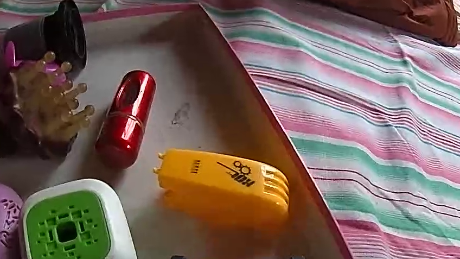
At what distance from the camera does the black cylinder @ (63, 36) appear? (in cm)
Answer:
I'd say 19.9 centimetres.
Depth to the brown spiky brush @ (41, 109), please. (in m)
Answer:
It's about 0.156 metres away.
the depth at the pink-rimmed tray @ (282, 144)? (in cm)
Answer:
It's about 19.1 centimetres away.
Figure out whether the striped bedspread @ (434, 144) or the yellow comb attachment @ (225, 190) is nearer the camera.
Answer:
That's the yellow comb attachment.
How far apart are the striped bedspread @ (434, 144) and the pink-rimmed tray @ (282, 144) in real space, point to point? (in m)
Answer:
It comes to 0.191 metres.
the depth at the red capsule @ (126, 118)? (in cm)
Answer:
About 18.5 centimetres from the camera.
